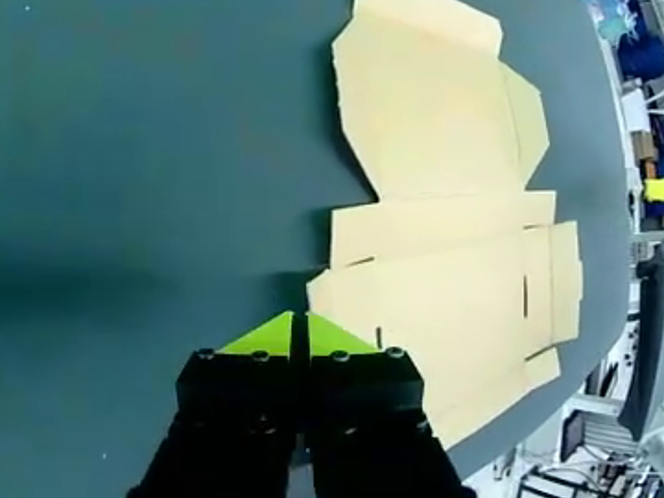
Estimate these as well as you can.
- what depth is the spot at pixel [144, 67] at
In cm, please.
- 17.5 cm
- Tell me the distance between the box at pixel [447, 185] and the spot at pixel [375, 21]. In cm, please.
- 13.8 cm
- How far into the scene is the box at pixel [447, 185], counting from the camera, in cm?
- 29.1 cm
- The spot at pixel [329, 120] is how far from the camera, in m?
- 0.237 m
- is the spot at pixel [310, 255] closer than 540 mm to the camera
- yes
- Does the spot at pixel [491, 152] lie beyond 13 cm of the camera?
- yes
